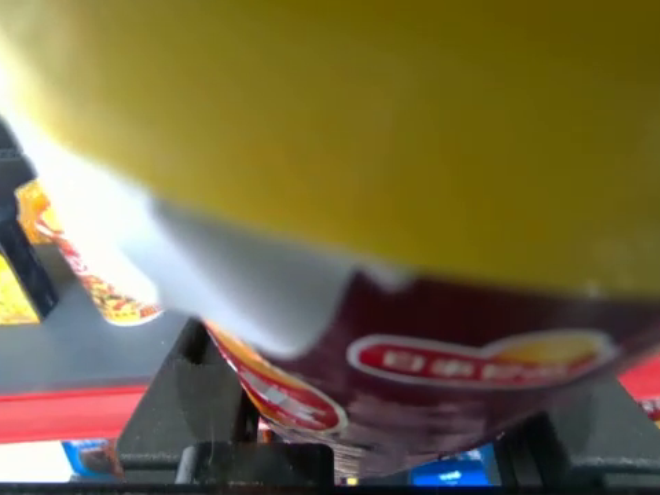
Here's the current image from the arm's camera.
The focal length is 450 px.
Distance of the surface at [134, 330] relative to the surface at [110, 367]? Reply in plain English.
Approximately 4.0 centimetres.
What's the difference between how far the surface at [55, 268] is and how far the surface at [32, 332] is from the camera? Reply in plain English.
Approximately 7.4 centimetres.
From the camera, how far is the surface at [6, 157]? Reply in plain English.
Somewhere near 46.3 centimetres.
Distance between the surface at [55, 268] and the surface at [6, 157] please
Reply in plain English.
12.1 centimetres or so.
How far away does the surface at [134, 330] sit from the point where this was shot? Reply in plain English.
About 39.5 centimetres from the camera.
